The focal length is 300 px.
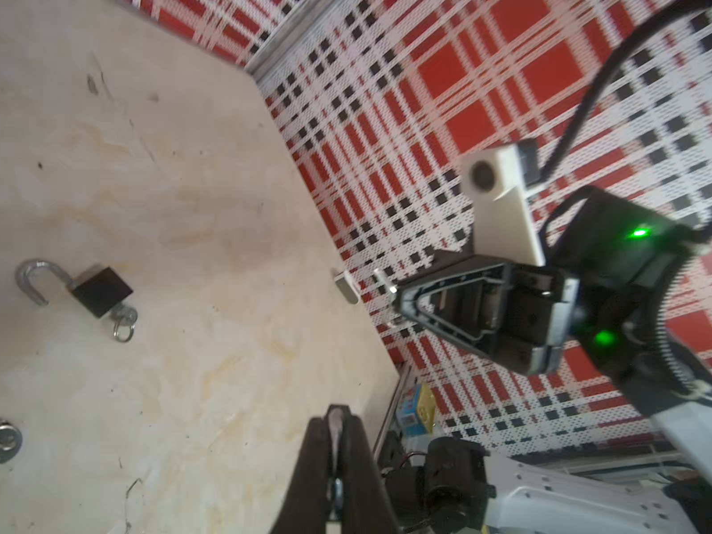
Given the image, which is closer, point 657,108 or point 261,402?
point 261,402

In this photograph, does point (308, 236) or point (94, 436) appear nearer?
point (94, 436)

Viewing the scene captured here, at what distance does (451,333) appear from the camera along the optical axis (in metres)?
0.203

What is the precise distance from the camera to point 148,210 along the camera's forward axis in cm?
30.5

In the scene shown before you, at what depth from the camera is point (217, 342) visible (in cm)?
31.5

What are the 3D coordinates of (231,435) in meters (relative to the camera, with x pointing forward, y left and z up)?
(0.289, 0.124, -0.156)

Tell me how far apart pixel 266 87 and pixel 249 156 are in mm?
297

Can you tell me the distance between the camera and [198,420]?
26.7 centimetres

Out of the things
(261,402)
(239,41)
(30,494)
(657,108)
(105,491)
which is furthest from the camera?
(239,41)

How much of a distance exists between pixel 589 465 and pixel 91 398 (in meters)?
0.811

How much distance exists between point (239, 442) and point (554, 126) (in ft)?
2.151

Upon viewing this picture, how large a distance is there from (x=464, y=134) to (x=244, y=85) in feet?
1.472

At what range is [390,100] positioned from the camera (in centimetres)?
62.4

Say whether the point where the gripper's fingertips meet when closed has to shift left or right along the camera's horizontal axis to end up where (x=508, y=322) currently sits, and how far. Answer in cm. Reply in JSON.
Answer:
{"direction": "right", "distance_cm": 11.1}

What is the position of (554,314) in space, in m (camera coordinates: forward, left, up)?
(0.195, -0.121, -0.028)

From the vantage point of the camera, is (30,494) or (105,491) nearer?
(30,494)

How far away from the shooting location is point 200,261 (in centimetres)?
33.7

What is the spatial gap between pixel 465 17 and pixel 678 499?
0.706 m

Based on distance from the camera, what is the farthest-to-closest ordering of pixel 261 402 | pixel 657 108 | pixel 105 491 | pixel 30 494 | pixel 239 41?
pixel 239 41, pixel 657 108, pixel 261 402, pixel 105 491, pixel 30 494

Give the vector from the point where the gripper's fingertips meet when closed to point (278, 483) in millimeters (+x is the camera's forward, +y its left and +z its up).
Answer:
(218, 75, -163)

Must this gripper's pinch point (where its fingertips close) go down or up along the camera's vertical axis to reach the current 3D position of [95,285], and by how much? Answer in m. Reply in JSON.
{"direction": "up", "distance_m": 0.036}

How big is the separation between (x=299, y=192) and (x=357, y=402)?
386 millimetres

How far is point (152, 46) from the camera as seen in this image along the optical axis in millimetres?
410

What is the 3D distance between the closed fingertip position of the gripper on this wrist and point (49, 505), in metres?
0.216

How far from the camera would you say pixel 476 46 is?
0.560 metres

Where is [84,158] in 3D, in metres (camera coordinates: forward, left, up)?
(0.270, 0.263, 0.098)

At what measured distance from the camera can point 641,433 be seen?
60.5 centimetres
